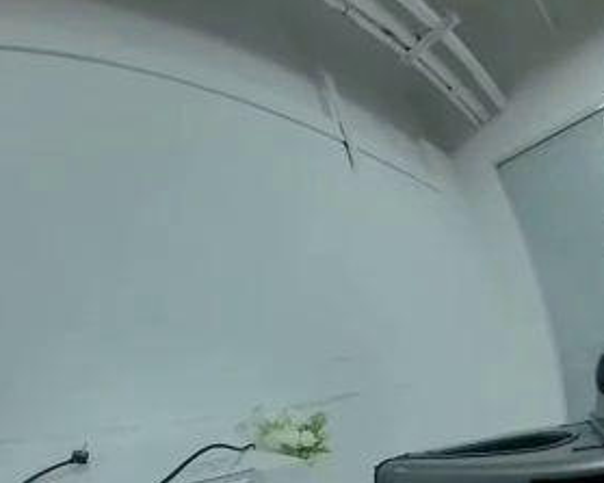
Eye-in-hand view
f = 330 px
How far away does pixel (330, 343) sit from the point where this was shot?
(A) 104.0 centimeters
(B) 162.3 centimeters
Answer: (A) 104.0 centimeters
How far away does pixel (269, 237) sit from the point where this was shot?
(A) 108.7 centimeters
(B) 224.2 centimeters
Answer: (A) 108.7 centimeters
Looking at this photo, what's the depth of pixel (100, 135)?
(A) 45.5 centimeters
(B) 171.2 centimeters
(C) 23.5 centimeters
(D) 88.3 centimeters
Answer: (D) 88.3 centimeters
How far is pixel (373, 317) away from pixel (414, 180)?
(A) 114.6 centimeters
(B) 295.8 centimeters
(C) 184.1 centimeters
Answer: (A) 114.6 centimeters
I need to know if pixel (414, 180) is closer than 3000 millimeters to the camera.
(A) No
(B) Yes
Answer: (B) Yes
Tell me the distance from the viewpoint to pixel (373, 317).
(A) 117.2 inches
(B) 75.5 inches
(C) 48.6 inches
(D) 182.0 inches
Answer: (C) 48.6 inches
